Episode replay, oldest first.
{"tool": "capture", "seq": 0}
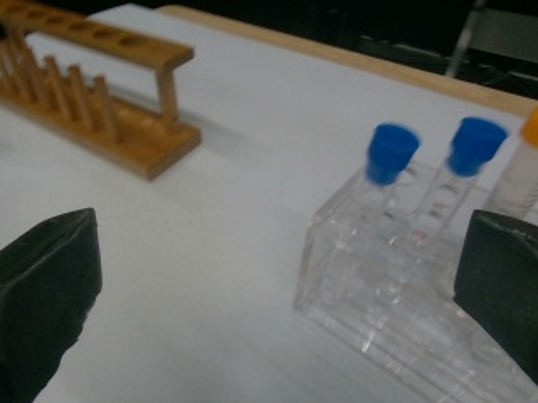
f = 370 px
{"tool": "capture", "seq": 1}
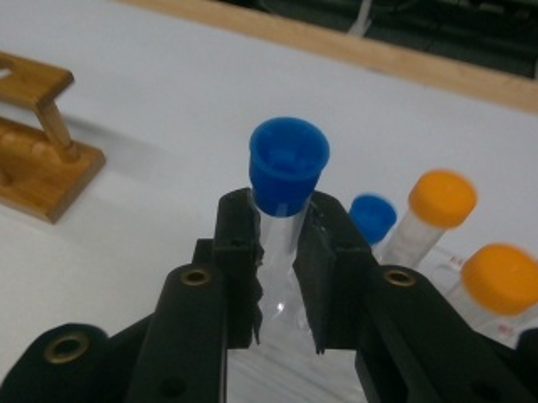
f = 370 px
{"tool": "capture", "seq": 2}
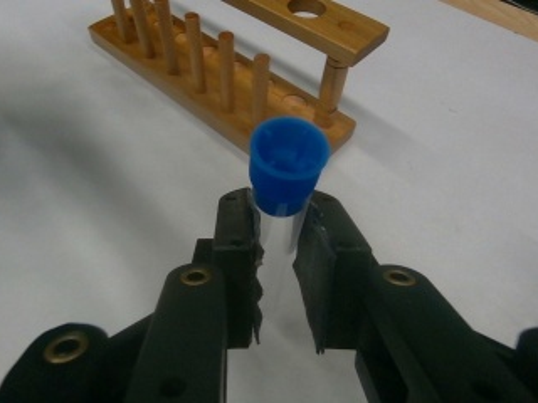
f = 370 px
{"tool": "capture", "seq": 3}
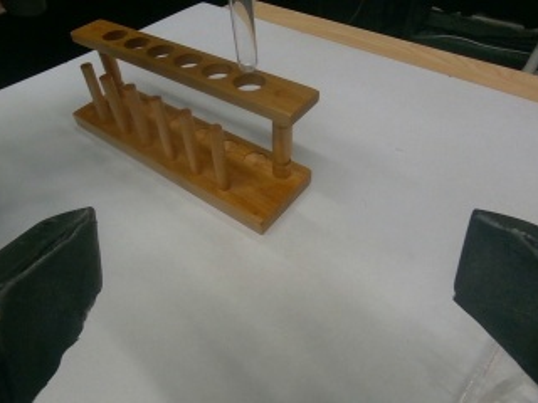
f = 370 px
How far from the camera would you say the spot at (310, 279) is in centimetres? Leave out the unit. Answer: 24.5
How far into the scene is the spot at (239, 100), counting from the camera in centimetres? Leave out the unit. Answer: 24.2
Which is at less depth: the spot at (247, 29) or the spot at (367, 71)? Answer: spot at (247, 29)
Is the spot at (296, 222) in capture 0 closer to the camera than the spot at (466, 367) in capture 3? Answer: no
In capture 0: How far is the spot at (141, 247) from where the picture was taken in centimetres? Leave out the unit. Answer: 23.5
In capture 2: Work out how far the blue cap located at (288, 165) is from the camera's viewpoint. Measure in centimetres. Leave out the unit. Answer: 7.2
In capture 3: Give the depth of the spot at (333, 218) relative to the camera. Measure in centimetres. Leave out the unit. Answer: 27.9
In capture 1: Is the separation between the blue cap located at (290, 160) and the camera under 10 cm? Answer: yes
